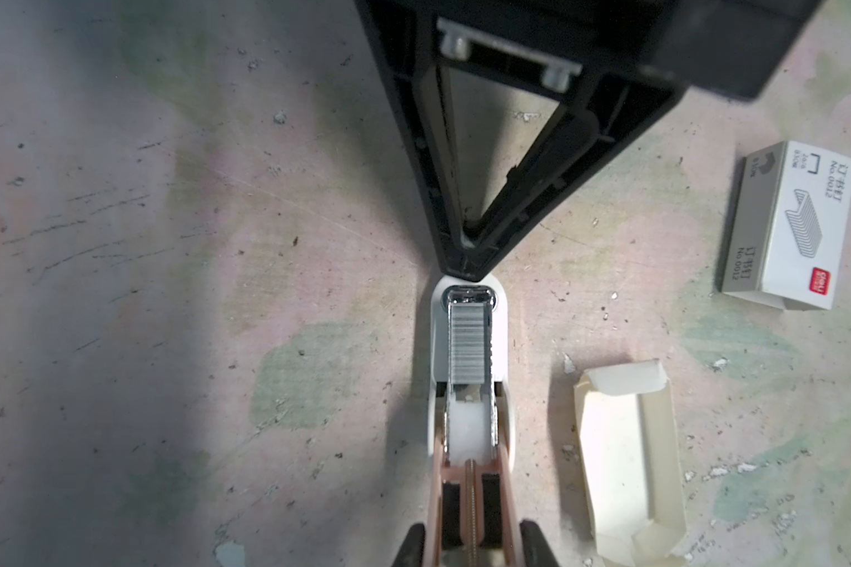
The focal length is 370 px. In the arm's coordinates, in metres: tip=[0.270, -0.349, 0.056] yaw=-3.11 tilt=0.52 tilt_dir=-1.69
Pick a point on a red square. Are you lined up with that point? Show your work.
Red square: at (820, 282)
Going straight down, the gripper lands at: (467, 539)
Error right in the picture ≈ 0.134 m
Error up in the picture ≈ 0.067 m
Picture right, in the arm's axes = (cos(yaw), sin(yaw)) = (cos(-3.11), sin(-3.11)) = (-1.000, -0.032)
Picture up, in the arm's axes = (-sin(yaw), cos(yaw)) = (0.032, -1.000)
Move = error right × picture right + error up × picture up = 0.134 × (-1.000, -0.032) + 0.067 × (0.032, -1.000) = (-0.132, -0.071) m
Target = tip + move = (0.270, -0.349) + (-0.132, -0.071) = (0.138, -0.420) m
Distance to move = √((-0.132)² + (-0.071)²) = 0.150 m
Lined up (within 0.02 m)? 0.150 ≥ 0.02, so no
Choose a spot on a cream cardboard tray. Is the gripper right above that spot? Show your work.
Cream cardboard tray: at (627, 465)
Going straight down, the gripper lands at: (467, 539)
Error right in the picture ≈ 0.067 m
Error up in the picture ≈ 0.001 m
Picture right, in the arm's axes = (cos(yaw), sin(yaw)) = (cos(-3.11), sin(-3.11)) = (-1.000, -0.032)
Picture up, in the arm's axes = (-sin(yaw), cos(yaw)) = (0.032, -1.000)
Move = error right × picture right + error up × picture up = 0.067 × (-1.000, -0.032) + 0.001 × (0.032, -1.000) = (-0.067, -0.003) m
Target = tip + move = (0.270, -0.349) + (-0.067, -0.003) = (0.203, -0.352) m
Distance to move = √((-0.067)² + (-0.003)²) = 0.067 m
Lined up (within 0.02 m)? 0.067 ≥ 0.02, so no
